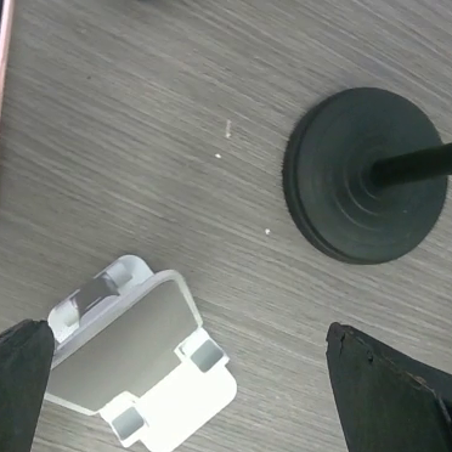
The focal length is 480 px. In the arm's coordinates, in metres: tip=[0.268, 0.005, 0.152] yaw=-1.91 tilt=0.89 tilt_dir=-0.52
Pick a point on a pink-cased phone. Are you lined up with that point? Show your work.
Pink-cased phone: pixel (1, 52)
Spot straight below the gripper: (167, 321)
Offset right in the picture ~ -0.075 m
Offset up in the picture ~ 0.136 m
Picture right, in the arm's axes = (cos(yaw), sin(yaw)) = (cos(-1.91), sin(-1.91)) = (-0.333, -0.943)
Picture up, in the arm's axes = (-sin(yaw), cos(yaw)) = (0.943, -0.333)
Move = offset right * picture right + offset up * picture up = -0.075 * (-0.333, -0.943) + 0.136 * (0.943, -0.333) = (0.153, 0.025) m
Target = tip + move = (0.268, 0.005) + (0.153, 0.025) = (0.421, 0.030) m
Length of the move = sqrt(0.153**2 + 0.025**2) = 0.155 m
Lined up (within 0.02 m)? 0.155 >= 0.02, so no
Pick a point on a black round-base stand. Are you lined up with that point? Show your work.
Black round-base stand: pixel (359, 220)
Spot straight below the gripper: (167, 321)
Offset right in the picture ~ 0.131 m
Offset up in the picture ~ 0.050 m
Picture right, in the arm's axes = (cos(yaw), sin(yaw)) = (cos(-1.91), sin(-1.91)) = (-0.333, -0.943)
Picture up, in the arm's axes = (-sin(yaw), cos(yaw)) = (0.943, -0.333)
Move = offset right * picture right + offset up * picture up = 0.131 * (-0.333, -0.943) + 0.050 * (0.943, -0.333) = (0.004, -0.140) m
Target = tip + move = (0.268, 0.005) + (0.004, -0.140) = (0.272, -0.135) m
Length of the move = sqrt(0.004**2 + (-0.140)**2) = 0.140 m
Lined up (within 0.02 m)? 0.140 >= 0.02, so no
